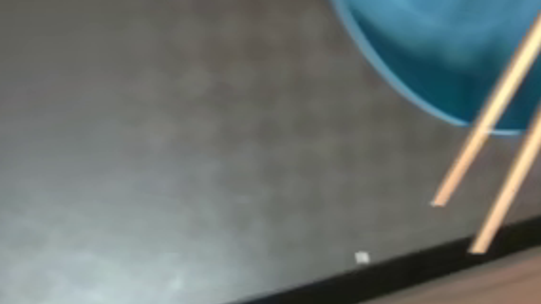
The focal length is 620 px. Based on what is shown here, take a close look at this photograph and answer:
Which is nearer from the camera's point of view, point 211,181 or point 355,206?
point 211,181

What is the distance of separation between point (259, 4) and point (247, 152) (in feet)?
0.198

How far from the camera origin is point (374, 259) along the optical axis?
29.6 cm

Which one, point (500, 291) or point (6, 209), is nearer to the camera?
point (6, 209)

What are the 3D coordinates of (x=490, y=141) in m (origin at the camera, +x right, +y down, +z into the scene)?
(0.114, -0.006, 0.306)

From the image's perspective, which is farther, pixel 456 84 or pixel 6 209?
pixel 456 84

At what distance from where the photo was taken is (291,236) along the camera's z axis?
0.911 ft

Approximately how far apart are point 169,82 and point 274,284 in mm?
100

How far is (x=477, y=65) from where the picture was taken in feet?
0.933

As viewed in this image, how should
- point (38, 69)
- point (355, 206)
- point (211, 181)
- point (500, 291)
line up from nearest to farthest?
point (38, 69), point (211, 181), point (355, 206), point (500, 291)

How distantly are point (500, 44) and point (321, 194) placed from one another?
114 millimetres

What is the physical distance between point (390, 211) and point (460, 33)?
0.091m

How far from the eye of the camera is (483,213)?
31.2cm

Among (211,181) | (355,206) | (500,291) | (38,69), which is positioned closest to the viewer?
(38,69)

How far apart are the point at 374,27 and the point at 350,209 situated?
0.275ft

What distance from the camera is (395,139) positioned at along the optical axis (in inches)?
11.25

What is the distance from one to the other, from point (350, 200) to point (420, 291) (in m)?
0.061

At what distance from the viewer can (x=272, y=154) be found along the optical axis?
10.50 inches

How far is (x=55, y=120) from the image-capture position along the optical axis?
23.6 centimetres

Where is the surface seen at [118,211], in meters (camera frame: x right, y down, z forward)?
(-0.058, 0.023, 0.250)

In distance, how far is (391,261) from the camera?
0.298m

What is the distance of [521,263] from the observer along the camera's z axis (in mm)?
332

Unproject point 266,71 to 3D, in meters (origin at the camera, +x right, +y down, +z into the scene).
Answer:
(-0.001, -0.033, 0.259)
